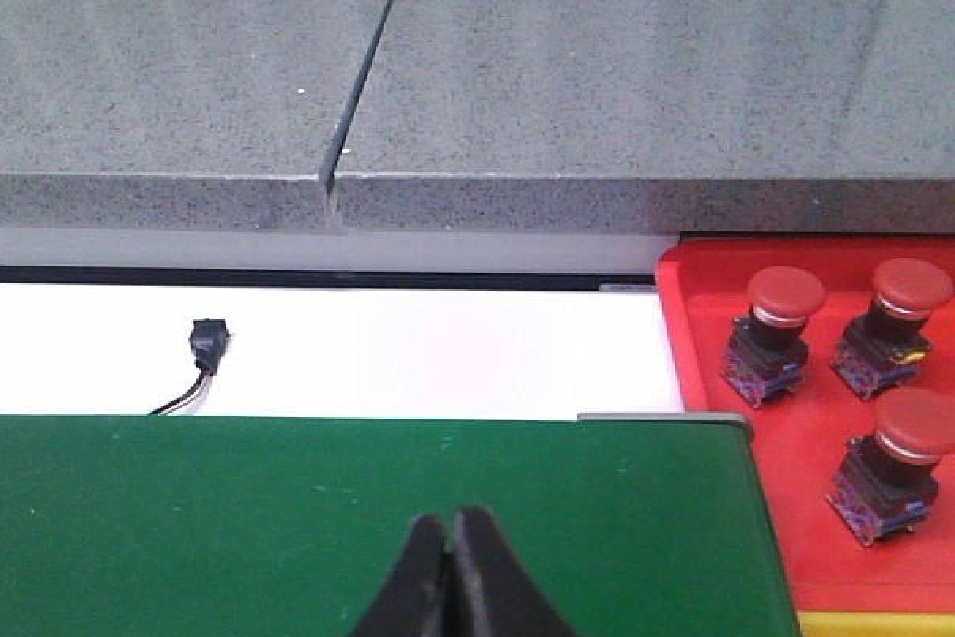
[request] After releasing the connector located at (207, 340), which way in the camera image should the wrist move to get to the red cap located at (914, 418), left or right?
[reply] Right.
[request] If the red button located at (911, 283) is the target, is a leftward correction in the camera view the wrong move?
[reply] Yes.
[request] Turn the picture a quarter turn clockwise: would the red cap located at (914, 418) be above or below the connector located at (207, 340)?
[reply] Below.
